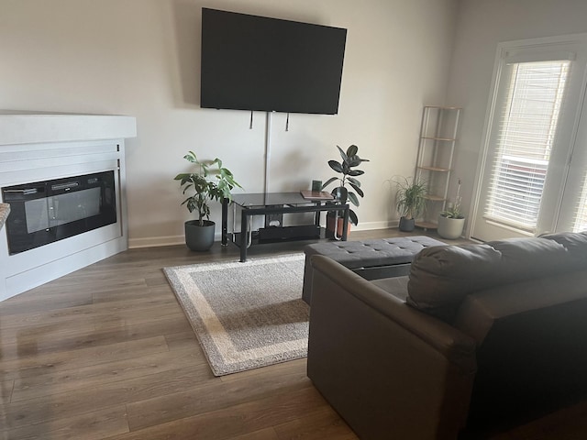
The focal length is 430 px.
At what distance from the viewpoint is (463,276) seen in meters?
1.47

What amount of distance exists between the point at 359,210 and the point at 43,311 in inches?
140

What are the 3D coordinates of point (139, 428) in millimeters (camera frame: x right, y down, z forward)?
(-674, 916, 1909)

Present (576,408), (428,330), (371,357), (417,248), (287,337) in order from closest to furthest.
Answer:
(428,330), (371,357), (576,408), (287,337), (417,248)

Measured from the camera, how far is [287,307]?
3.11 metres

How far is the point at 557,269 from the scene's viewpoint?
1.67 metres

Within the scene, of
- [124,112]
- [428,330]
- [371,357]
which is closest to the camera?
[428,330]

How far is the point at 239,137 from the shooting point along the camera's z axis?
4.46m

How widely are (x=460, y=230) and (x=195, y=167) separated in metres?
3.12

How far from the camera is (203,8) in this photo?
3.88 metres

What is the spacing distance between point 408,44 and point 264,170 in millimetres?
2292

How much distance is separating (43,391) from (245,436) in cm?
103

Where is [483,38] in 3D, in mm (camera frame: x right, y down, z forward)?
(2145, -2042, 4902)

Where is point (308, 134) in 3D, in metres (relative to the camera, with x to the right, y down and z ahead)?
(0.17, -0.95, 4.81)

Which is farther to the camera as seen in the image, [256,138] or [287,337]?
[256,138]

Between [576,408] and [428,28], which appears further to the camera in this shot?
[428,28]

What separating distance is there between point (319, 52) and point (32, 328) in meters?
3.54

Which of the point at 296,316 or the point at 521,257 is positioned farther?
the point at 296,316

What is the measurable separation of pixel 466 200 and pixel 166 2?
387 cm

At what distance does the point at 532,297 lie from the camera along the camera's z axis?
1517mm

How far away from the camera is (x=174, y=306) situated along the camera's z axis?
10.0 feet

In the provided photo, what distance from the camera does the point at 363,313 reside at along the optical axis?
1.77m

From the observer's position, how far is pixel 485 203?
5.00 meters
